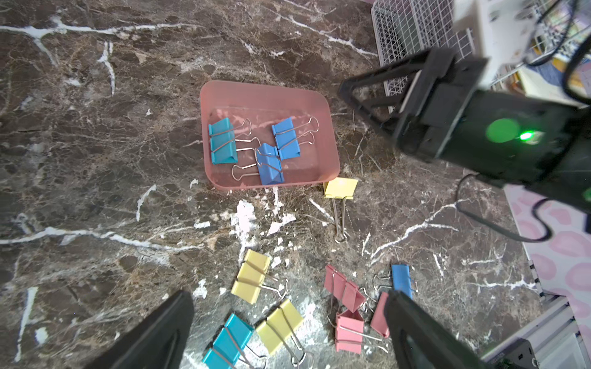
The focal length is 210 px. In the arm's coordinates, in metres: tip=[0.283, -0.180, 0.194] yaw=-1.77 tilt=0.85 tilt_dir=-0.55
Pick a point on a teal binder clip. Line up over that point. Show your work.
Teal binder clip: pixel (222, 139)
Going straight down, the gripper lands at: (236, 273)
Gap right in the picture: about -0.033 m
Gap up in the picture: about 0.157 m
Picture right, in the arm's axes = (cos(yaw), sin(yaw)) = (cos(-1.77), sin(-1.77)) = (-0.198, -0.980)
Picture up, in the arm's axes = (-sin(yaw), cos(yaw)) = (0.980, -0.198)
Move = gap right * picture right + gap up * picture up = -0.033 * (-0.198, -0.980) + 0.157 * (0.980, -0.198) = (0.160, 0.001) m
New position = tip + move = (0.283, -0.180) + (0.160, 0.001) = (0.443, -0.179) m
Length of the move = sqrt(0.160^2 + 0.001^2) = 0.160 m
Lined up before the move (within 0.02 m)? 0.160 >= 0.02, so no
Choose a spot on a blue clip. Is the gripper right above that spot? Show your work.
Blue clip: pixel (284, 129)
Going straight down, the gripper lands at: (236, 273)
Gap right in the picture: about 0.052 m
Gap up in the picture: about 0.185 m
Picture right, in the arm's axes = (cos(yaw), sin(yaw)) = (cos(-1.77), sin(-1.77)) = (-0.198, -0.980)
Picture up, in the arm's axes = (-sin(yaw), cos(yaw)) = (0.980, -0.198)
Move = gap right * picture right + gap up * picture up = 0.052 * (-0.198, -0.980) + 0.185 * (0.980, -0.198) = (0.171, -0.088) m
New position = tip + move = (0.283, -0.180) + (0.171, -0.088) = (0.454, -0.268) m
Length of the move = sqrt(0.171^2 + (-0.088)^2) = 0.192 m
Lined up (within 0.02 m)? 0.192 >= 0.02, so no
